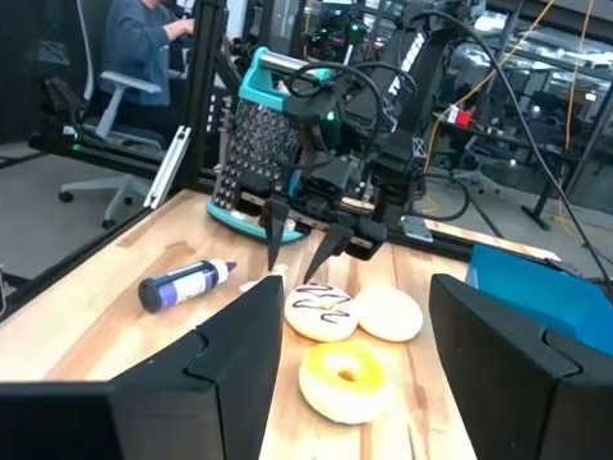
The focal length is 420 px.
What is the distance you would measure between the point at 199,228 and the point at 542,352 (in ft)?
1.90

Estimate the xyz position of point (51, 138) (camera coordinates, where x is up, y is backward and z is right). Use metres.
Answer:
(0.159, -0.739, -0.443)

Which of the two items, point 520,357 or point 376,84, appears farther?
point 376,84

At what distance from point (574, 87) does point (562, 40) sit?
49.3cm

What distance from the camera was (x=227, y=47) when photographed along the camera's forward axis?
64.8 centimetres

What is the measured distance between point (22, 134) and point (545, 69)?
15.594 ft

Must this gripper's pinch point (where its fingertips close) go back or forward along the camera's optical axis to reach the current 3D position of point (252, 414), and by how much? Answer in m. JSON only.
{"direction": "back", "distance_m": 0.031}

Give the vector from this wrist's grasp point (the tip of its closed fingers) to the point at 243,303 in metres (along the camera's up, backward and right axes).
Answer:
(0.002, 0.022, -0.029)

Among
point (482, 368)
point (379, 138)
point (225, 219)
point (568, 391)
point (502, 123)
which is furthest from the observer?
point (502, 123)

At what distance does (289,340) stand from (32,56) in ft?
2.13

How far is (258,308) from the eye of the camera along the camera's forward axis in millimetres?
84

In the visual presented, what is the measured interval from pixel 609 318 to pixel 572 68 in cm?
463.3

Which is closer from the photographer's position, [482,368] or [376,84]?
[482,368]

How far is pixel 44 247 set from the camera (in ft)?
6.59

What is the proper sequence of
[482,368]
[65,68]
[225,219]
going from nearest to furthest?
[482,368], [225,219], [65,68]

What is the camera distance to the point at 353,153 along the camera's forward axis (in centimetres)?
52.7

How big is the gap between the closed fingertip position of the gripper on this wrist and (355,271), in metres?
0.49

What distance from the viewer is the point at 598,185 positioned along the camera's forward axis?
452.3 cm

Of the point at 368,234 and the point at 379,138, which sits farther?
the point at 379,138

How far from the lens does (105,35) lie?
2.10 metres

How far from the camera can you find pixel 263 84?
1.872 ft

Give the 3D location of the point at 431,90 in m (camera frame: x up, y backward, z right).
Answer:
(0.210, -0.612, 0.188)

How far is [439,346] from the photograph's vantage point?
0.10m

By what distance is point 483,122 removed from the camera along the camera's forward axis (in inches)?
167.14

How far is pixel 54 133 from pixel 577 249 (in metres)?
3.93

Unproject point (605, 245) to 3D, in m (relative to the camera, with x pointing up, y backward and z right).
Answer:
(-0.154, -3.819, 2.885)

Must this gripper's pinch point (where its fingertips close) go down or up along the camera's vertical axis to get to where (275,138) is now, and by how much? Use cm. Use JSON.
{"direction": "up", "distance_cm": 14.2}
